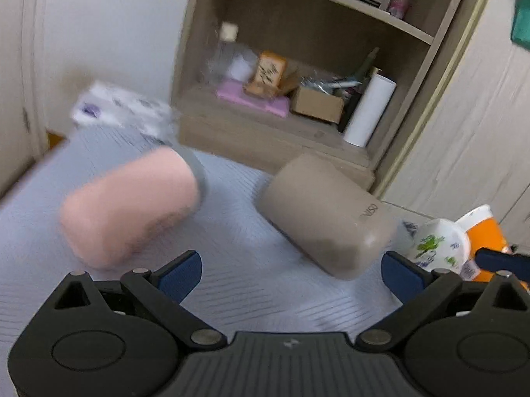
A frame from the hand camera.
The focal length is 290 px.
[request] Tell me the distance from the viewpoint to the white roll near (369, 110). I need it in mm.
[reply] It's 630 millimetres away.
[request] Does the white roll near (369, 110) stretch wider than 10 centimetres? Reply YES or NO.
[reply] NO
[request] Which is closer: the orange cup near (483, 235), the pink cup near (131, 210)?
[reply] The closer one is the pink cup.
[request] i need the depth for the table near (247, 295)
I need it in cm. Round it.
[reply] The depth is 21 centimetres.
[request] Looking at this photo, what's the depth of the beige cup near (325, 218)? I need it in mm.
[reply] 225 millimetres from the camera.
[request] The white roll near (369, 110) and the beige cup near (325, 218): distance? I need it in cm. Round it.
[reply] They're about 48 centimetres apart.
